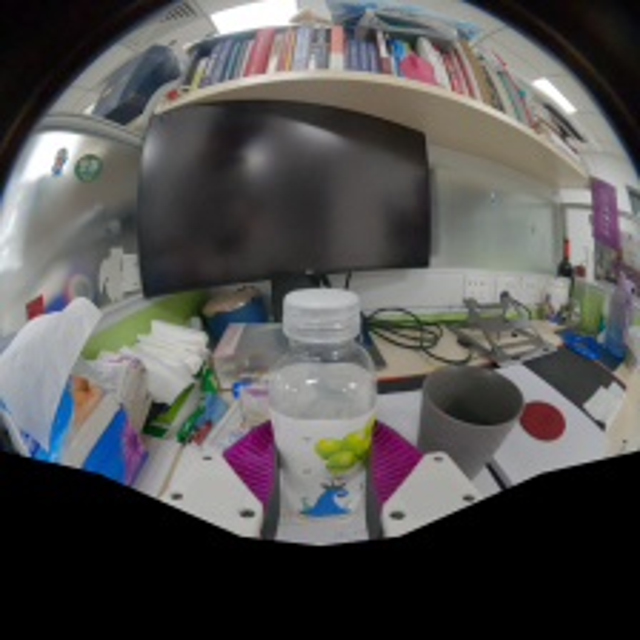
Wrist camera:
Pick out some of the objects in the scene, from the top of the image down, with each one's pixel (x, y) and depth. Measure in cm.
- black curved monitor: [255, 190]; 34.4 cm
- blue round container: [241, 307]; 45.6 cm
- black cable: [418, 335]; 53.2 cm
- gray cup: [467, 415]; 19.1 cm

